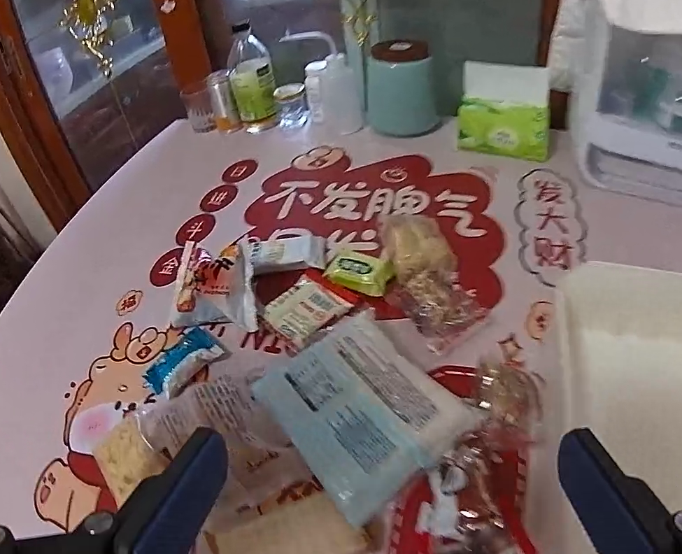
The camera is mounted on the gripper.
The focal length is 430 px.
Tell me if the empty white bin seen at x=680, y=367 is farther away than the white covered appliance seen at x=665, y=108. Nope
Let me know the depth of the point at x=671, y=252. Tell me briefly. That's 39.9 centimeters.
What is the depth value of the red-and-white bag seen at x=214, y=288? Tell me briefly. Approximately 38.5 centimeters.
